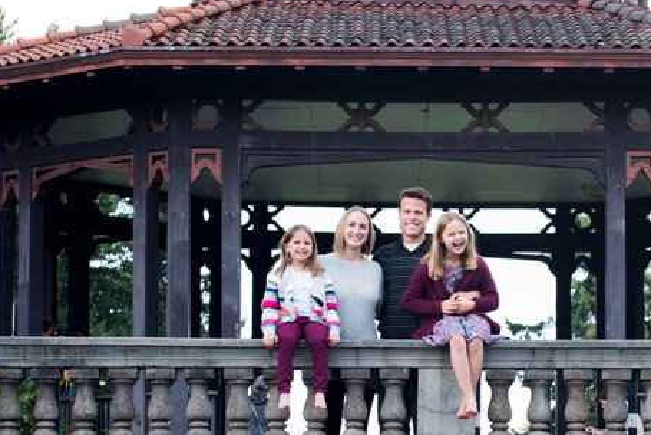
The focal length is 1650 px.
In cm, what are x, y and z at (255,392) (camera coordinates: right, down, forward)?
(-43, 108, 1022)

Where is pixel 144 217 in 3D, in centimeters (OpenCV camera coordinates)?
(-184, 0, 1685)

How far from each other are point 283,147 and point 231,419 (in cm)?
695

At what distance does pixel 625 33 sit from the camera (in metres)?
16.7

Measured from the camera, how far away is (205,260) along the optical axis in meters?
21.5

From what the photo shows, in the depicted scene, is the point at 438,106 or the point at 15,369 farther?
the point at 438,106

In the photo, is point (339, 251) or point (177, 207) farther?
point (177, 207)

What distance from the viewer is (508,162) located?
16608 mm

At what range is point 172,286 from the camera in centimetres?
1638

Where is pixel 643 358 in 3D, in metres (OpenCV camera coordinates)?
(1.93, 0.86, 9.95)

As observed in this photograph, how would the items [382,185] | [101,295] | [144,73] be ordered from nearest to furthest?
1. [144,73]
2. [382,185]
3. [101,295]

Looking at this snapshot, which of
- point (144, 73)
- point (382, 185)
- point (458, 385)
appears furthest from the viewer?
point (382, 185)

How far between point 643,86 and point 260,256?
639 centimetres

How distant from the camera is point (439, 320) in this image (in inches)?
391

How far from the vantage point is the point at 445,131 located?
1859cm

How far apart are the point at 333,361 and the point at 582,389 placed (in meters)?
1.52

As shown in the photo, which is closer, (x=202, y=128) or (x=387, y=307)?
(x=387, y=307)

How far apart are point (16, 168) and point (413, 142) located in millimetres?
4341

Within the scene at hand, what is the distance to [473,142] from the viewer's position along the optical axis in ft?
54.7

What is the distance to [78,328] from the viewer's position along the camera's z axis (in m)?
20.0

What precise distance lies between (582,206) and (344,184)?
10.6 feet

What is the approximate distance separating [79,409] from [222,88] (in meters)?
6.92

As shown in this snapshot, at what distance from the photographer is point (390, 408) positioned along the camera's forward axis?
9.82 m
